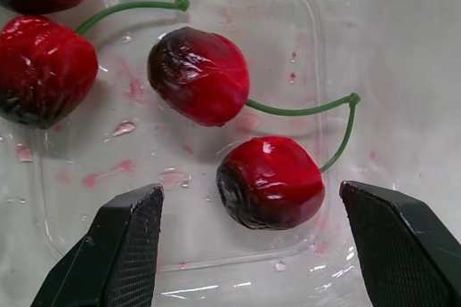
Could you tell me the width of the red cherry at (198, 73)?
1.3 inches

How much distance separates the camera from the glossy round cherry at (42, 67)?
3.8 inches

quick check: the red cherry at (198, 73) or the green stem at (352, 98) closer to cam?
the red cherry

